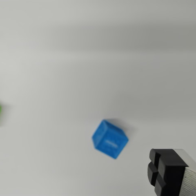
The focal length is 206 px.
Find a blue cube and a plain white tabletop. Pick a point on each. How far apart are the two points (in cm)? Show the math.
Blue cube: pixel (110, 139), depth ≈ 43.4 cm
Plain white tabletop: pixel (68, 61), depth ≈ 44.3 cm
Gap across the image ≈ 18.6 cm
Depth gap = 44.3 - 43.4 = 0.9 cm
Straight-line distance = √(gap across the image² + depth gap²) = √(18.6² + 0.9²) = 18.6 cm
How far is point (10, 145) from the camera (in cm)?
49.0
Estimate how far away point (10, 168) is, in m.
0.505
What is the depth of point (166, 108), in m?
0.472
